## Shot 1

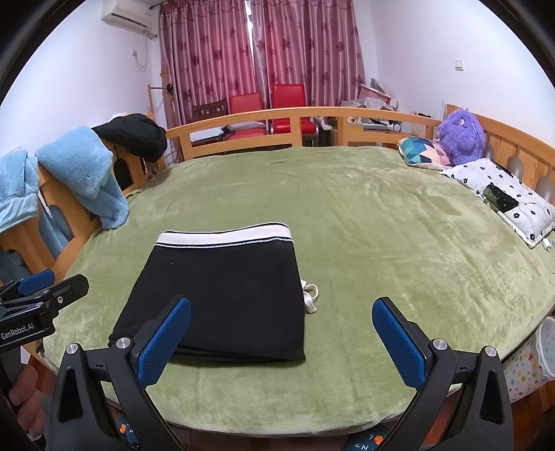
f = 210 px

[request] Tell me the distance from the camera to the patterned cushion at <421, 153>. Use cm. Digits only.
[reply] 90.5
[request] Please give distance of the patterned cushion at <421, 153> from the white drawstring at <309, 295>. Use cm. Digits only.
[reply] 105.6
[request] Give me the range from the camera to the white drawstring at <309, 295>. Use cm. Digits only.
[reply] 34.0
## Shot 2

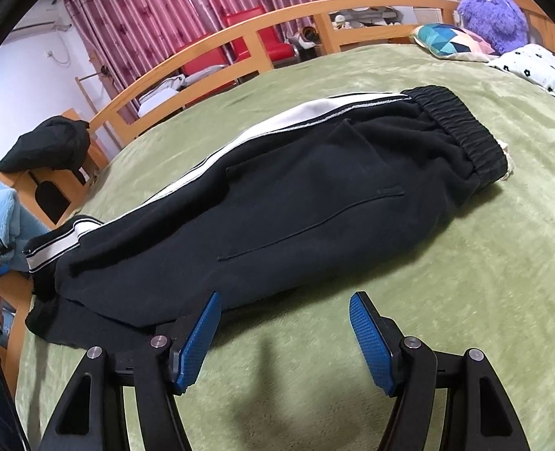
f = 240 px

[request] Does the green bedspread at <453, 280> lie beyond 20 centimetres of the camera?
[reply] no
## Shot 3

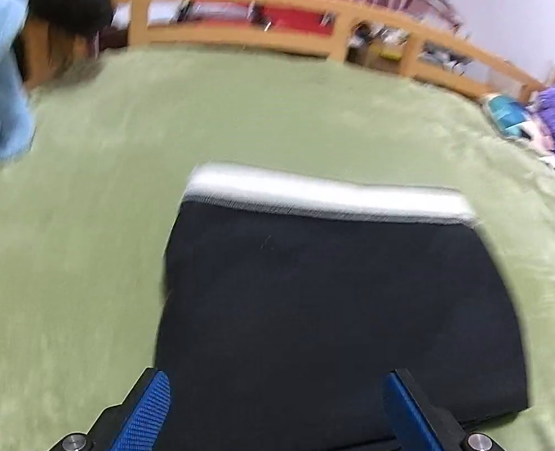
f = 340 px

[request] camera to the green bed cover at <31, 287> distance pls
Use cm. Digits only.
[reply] 27.7
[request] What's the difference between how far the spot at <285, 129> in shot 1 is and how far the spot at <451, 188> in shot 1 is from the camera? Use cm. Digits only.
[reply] 107.7
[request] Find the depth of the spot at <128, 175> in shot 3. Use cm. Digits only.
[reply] 44.3
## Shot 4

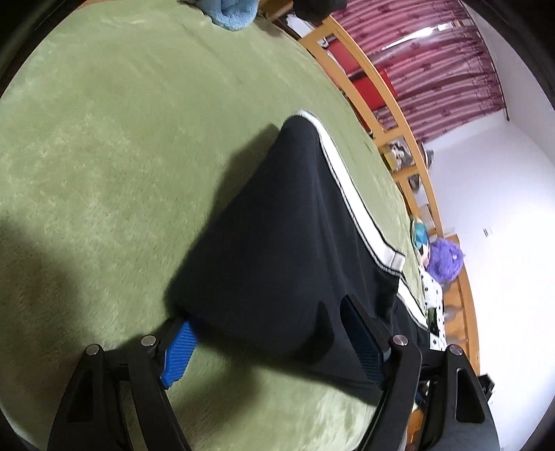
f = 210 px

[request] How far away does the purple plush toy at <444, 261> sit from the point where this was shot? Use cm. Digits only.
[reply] 121.8
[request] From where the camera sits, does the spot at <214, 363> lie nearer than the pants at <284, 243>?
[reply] yes
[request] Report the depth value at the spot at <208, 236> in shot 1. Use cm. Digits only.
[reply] 43.7
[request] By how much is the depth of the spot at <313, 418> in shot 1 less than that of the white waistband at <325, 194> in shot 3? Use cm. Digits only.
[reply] 15.1
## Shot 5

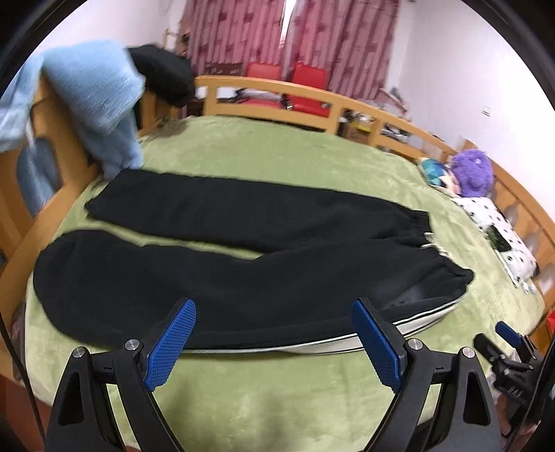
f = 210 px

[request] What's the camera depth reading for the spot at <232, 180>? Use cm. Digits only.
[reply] 53.5
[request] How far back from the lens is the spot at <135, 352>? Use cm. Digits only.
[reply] 6.3
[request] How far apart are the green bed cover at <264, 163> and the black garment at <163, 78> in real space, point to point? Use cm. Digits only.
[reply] 50.7
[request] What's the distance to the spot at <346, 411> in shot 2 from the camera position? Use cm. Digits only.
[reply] 10.6
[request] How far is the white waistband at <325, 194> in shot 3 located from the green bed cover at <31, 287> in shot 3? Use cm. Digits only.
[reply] 31.9
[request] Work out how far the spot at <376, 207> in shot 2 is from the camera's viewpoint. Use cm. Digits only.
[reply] 17.1
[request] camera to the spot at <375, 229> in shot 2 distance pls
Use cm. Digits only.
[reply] 16.4
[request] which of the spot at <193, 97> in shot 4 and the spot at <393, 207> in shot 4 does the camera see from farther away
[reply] spot at <393, 207> in shot 4
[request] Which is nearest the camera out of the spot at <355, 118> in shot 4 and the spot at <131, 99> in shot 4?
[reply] spot at <131, 99> in shot 4
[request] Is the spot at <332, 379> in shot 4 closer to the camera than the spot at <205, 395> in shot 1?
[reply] yes
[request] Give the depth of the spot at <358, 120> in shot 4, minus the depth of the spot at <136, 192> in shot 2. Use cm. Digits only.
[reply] 39.9
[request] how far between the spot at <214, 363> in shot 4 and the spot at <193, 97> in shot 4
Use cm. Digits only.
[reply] 19.2
